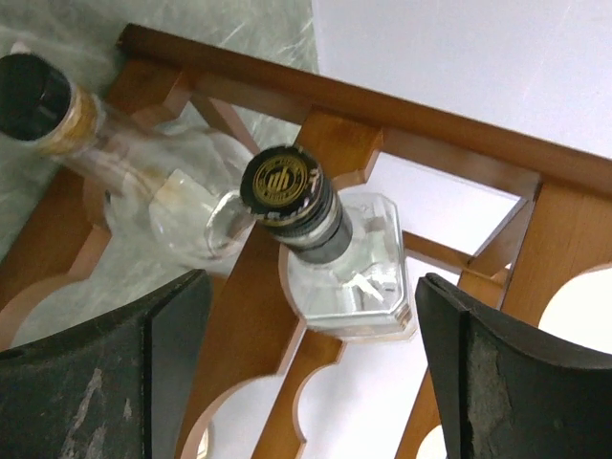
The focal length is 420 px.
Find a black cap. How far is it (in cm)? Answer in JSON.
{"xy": [24, 88], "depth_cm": 13.4}
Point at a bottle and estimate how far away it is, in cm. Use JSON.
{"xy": [339, 231], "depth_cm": 15.9}
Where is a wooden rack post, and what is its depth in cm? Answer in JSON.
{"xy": [590, 196], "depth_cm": 16.8}
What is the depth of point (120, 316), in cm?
9.7
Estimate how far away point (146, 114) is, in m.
0.217
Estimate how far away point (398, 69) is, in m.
0.452
